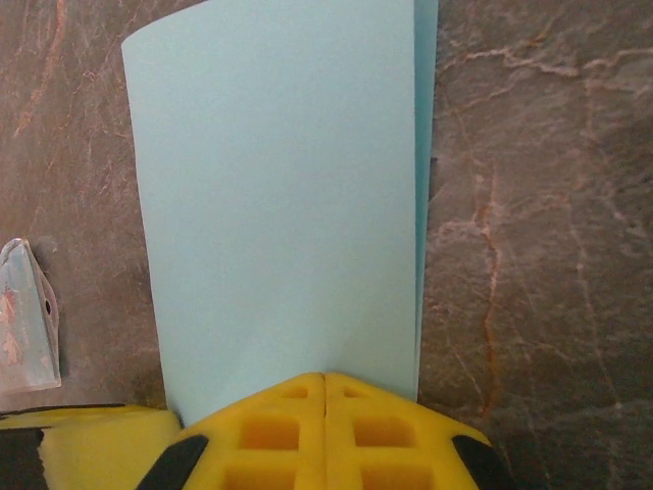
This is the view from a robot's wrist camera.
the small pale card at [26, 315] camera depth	196 millimeters
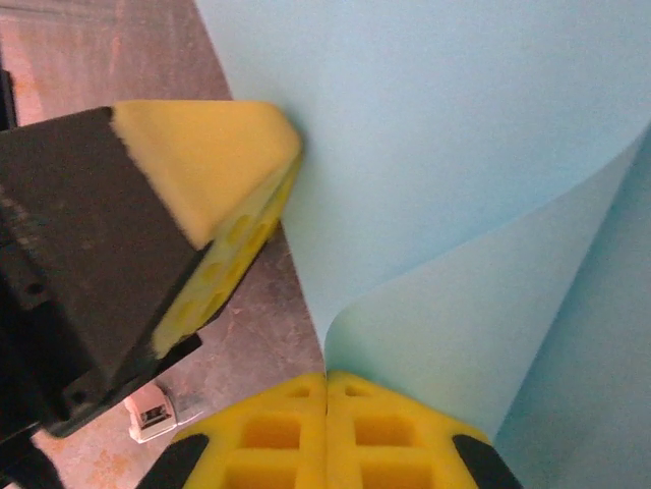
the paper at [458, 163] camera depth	73 millimeters
